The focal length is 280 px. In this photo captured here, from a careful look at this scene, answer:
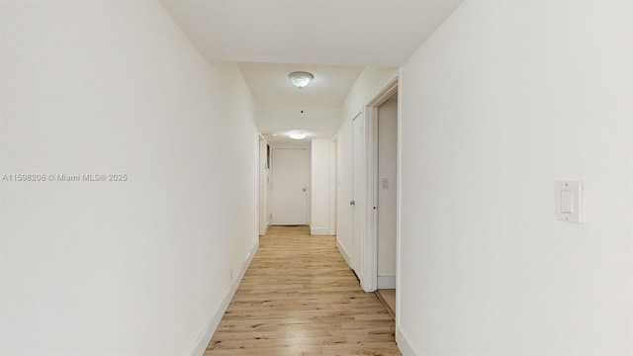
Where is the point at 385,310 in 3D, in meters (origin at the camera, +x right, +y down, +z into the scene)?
(0.64, 1.22, 2.63)

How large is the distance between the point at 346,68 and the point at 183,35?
5.98 ft

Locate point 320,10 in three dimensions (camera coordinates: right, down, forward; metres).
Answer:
(0.02, -0.79, 1.34)

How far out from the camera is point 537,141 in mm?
903

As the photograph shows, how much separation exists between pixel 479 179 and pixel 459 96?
1.37 feet

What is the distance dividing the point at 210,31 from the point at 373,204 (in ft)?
7.18

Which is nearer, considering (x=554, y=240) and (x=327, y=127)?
(x=554, y=240)

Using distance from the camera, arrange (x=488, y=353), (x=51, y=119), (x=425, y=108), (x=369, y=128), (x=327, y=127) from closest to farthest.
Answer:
(x=51, y=119) → (x=488, y=353) → (x=425, y=108) → (x=369, y=128) → (x=327, y=127)

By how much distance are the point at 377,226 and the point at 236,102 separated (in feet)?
6.53

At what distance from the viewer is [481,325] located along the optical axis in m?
1.19

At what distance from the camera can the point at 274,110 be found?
4.48 m

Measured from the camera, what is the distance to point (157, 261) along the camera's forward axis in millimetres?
1353

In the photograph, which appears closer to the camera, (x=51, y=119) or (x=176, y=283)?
(x=51, y=119)

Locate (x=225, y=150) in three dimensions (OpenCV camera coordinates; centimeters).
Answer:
(-80, -24, 250)

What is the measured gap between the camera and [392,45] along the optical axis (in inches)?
67.9

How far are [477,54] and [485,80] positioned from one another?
0.44ft

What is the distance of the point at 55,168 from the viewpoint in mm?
817

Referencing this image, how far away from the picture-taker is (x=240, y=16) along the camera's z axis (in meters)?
1.40

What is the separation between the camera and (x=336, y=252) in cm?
455

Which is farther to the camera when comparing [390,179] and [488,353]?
[390,179]

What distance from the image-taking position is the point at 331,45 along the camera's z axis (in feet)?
5.69

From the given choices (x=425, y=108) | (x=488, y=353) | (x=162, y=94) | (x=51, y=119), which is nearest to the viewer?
(x=51, y=119)

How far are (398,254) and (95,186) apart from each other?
1.86 metres
